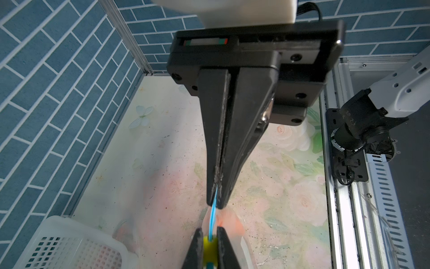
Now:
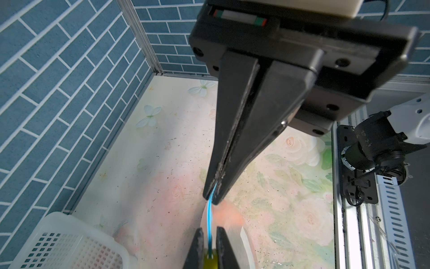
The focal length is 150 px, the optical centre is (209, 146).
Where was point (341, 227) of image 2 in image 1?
[334, 207]
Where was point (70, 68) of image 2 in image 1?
[57, 74]
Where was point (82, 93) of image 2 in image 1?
[72, 98]
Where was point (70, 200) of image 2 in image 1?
[68, 205]
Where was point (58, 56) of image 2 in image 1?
[45, 62]
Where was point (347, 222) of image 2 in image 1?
[339, 201]
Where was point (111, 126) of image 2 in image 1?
[104, 129]
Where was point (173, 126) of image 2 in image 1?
[165, 124]
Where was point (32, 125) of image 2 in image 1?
[23, 132]
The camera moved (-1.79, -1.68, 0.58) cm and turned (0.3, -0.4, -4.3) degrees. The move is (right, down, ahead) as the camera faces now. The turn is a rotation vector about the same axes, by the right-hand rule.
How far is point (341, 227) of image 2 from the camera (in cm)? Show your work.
In image 1: (334, 207)
Lens distortion: small, but non-square pixels can throw off triangulation
Depth by eye ≈ 35.3 cm
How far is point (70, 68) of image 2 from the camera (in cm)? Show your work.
In image 1: (57, 74)
Lens distortion: small, but non-square pixels can throw off triangulation
Depth by eye ≈ 42.4 cm
